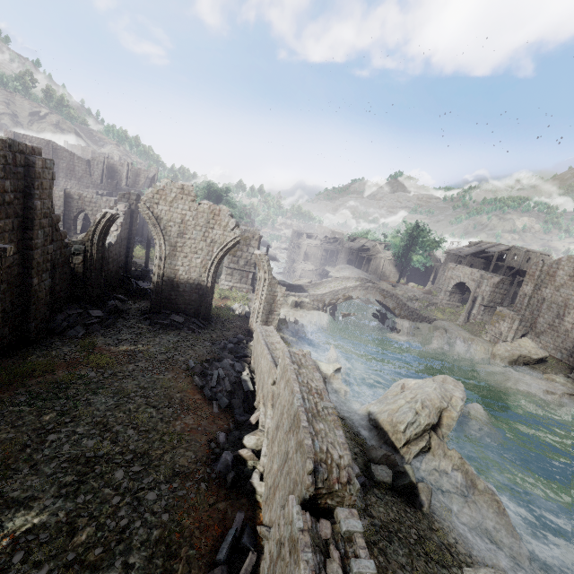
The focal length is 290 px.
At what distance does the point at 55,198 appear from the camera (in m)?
31.9

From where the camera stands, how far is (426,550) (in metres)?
7.24

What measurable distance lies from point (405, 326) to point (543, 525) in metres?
22.5

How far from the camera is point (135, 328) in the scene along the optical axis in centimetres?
1464

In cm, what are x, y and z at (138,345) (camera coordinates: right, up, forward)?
(-659, -261, 1273)

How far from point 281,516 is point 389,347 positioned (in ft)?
88.1

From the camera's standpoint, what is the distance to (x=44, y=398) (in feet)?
27.6

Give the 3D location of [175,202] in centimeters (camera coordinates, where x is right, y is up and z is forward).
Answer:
(-591, 449, 1520)

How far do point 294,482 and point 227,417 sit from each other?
520cm

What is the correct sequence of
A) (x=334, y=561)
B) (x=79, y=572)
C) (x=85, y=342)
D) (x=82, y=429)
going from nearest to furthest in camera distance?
(x=334, y=561)
(x=79, y=572)
(x=82, y=429)
(x=85, y=342)

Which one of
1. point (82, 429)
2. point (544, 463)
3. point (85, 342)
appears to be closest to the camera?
point (82, 429)

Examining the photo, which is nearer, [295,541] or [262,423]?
[295,541]

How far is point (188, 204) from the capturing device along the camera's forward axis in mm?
15367

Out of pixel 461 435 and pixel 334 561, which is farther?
pixel 461 435

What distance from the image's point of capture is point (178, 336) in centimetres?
1473

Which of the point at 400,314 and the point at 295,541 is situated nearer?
the point at 295,541

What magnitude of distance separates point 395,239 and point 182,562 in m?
62.1

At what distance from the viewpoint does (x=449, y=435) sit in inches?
647

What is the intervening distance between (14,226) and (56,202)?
28.7 meters

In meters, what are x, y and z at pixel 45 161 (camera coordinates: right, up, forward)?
(-8.72, 4.51, 10.35)

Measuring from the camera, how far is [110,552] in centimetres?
506

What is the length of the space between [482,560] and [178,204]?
18.1m

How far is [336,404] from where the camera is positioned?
46.9 feet
